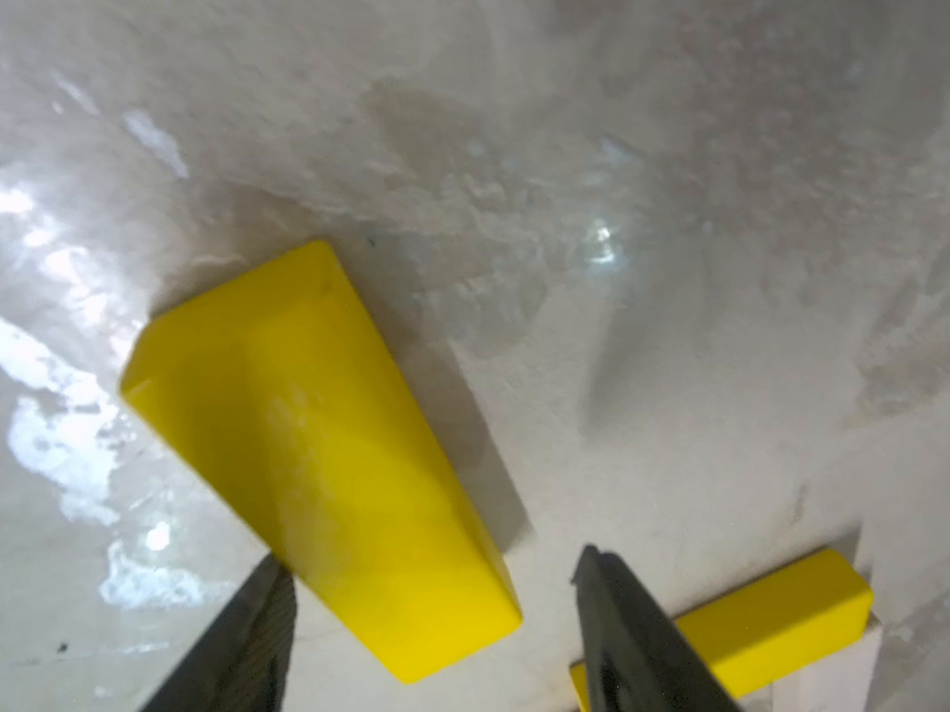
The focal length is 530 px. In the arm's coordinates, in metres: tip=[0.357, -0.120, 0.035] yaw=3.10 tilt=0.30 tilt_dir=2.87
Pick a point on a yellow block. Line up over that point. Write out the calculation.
Yellow block: at (264, 378)
Spot straight below the gripper: (453, 581)
Gap right in the picture: about -0.024 m
Gap up in the picture: about 0.047 m
Picture right, in the arm's axes = (cos(yaw), sin(yaw)) = (cos(3.10), sin(3.10)) = (-0.999, 0.042)
Picture up, in the arm's axes = (-sin(yaw), cos(yaw)) = (-0.042, -0.999)
Move = gap right * picture right + gap up * picture up = -0.024 * (-0.999, 0.042) + 0.047 * (-0.042, -0.999) = (0.022, -0.048) m
Goal = tip + move = (0.357, -0.120) + (0.022, -0.048) = (0.379, -0.168) m
Length of the move = sqrt(0.022^2 + (-0.048)^2) = 0.053 m
Lined up to begin with (within 0.02 m)? 0.053 >= 0.02, so no
